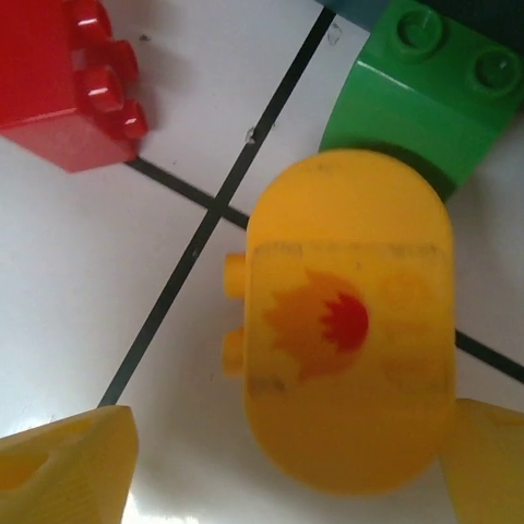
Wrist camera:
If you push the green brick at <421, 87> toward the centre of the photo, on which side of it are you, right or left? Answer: right
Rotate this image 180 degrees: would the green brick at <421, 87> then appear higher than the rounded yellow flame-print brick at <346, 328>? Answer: no
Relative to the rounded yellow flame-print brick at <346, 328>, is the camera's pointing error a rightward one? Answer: no
